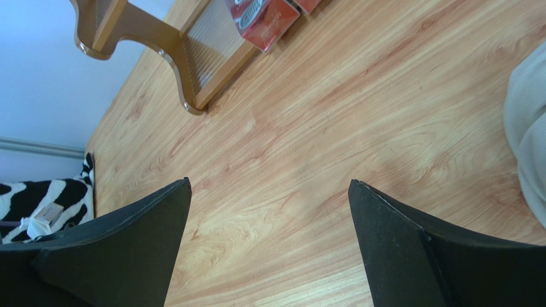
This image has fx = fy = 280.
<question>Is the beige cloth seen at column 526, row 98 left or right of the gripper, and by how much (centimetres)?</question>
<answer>Right by 14.1 centimetres</answer>
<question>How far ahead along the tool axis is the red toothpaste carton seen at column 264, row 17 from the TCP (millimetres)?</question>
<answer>199 millimetres</answer>
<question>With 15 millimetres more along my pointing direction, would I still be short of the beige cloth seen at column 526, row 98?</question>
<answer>Yes</answer>
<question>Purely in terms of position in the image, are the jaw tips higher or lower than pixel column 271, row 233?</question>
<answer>Higher</answer>
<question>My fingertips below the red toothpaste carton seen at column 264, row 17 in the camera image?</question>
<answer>Yes</answer>
